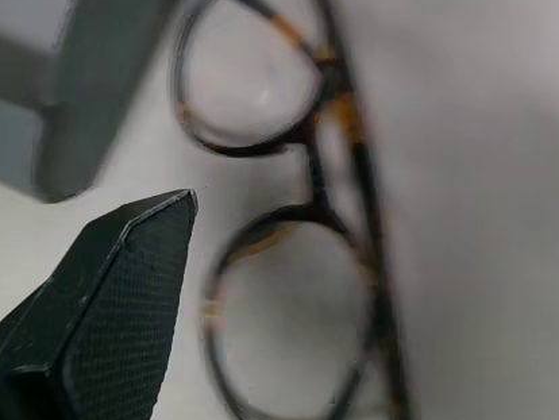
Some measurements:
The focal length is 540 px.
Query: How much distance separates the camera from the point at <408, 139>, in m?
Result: It's about 0.133 m away.
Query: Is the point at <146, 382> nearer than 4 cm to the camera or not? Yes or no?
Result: no
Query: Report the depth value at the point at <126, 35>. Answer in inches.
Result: That's 5.2 in.
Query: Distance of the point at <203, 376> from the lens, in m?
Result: It's 0.129 m away.
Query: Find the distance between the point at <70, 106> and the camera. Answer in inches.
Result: It's about 4.8 in away.
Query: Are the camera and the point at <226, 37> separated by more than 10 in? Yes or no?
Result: no
